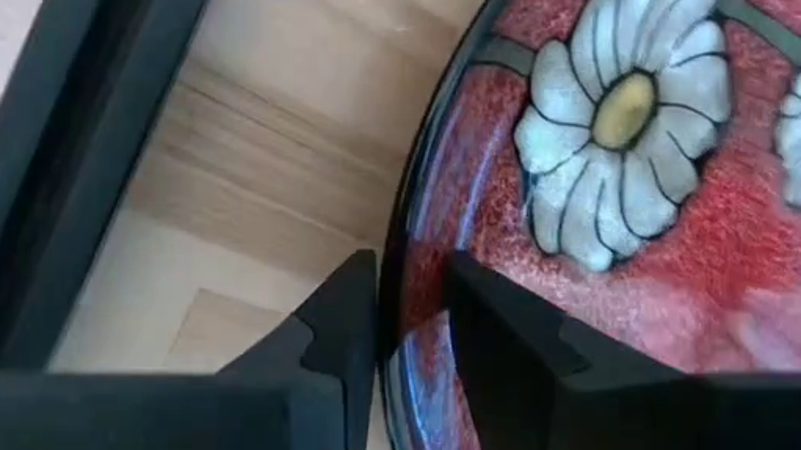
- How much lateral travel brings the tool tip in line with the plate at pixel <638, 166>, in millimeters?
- right 56 mm
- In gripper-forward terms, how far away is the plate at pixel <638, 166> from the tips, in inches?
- around 0.9 in
